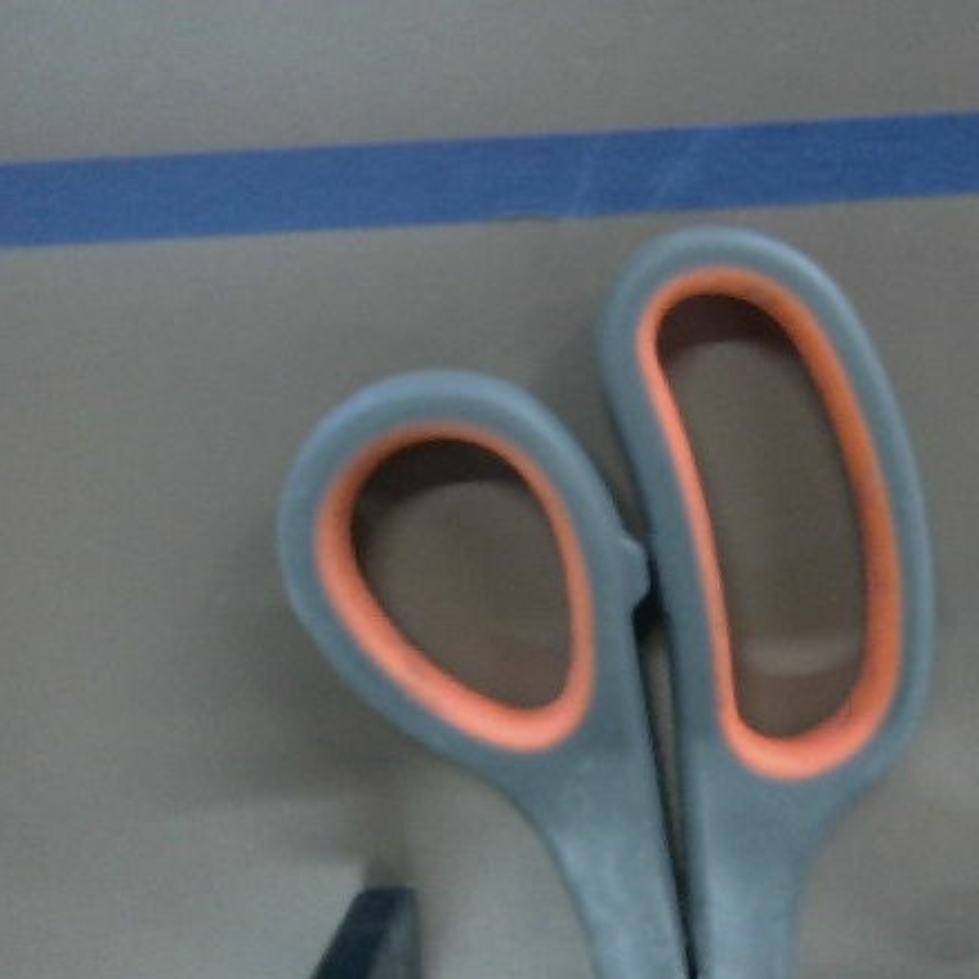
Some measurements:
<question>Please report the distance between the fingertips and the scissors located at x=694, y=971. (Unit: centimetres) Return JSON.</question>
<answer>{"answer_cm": 2.3}</answer>
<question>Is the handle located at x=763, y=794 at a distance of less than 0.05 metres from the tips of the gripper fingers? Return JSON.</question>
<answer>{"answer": true}</answer>
